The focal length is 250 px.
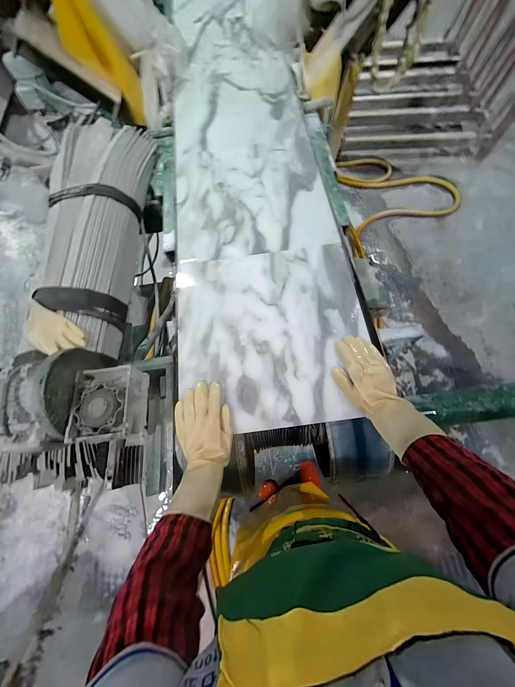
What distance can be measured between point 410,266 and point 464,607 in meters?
1.679

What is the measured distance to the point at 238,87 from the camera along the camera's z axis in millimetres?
924

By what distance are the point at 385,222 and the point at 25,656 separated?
275.1 cm

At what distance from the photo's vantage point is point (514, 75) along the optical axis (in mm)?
1448

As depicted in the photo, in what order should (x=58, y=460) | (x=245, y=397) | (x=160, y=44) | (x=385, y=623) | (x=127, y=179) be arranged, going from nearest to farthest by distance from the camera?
(x=385, y=623), (x=245, y=397), (x=58, y=460), (x=127, y=179), (x=160, y=44)

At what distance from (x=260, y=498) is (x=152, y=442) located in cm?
79.2

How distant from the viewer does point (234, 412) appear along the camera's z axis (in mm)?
535

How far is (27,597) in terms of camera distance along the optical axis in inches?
41.15

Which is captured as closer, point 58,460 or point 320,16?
point 58,460

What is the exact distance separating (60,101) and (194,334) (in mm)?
1961

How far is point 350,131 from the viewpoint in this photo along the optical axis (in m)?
2.031

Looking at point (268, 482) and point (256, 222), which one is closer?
point (256, 222)

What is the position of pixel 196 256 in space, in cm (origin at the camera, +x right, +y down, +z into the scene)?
(-17.0, -24.2, 68.3)

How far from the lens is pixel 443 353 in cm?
130.5

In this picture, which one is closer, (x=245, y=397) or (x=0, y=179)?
(x=245, y=397)

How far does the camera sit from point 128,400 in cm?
50.2

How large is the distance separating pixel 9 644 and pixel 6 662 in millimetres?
49

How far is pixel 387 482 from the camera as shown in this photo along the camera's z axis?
109.2 cm

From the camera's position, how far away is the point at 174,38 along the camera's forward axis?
96.1 centimetres

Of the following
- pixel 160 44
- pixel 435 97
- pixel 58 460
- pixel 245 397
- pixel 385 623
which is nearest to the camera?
pixel 385 623

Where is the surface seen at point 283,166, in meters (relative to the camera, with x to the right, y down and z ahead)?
(0.082, -0.562, 0.783)

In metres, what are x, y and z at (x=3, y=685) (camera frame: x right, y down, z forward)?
(-0.924, 1.241, 0.896)

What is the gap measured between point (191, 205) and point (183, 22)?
44.93 inches
